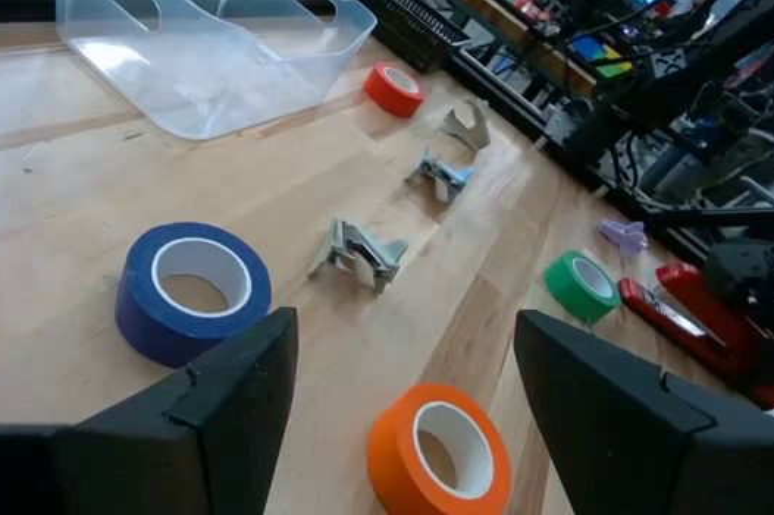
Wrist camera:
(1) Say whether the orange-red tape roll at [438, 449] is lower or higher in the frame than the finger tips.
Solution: Lower.
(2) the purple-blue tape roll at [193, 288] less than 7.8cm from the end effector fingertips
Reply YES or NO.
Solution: NO.
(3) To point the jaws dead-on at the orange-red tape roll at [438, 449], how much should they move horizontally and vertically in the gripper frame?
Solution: Right: 2.6cm, down: 11.5cm.
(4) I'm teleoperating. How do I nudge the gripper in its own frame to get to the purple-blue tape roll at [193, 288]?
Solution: Left: 9.2cm, down: 3.7cm, forward: 11.0cm.
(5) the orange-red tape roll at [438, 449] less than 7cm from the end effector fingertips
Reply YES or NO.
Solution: NO.
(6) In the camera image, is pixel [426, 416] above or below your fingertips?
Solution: Below.
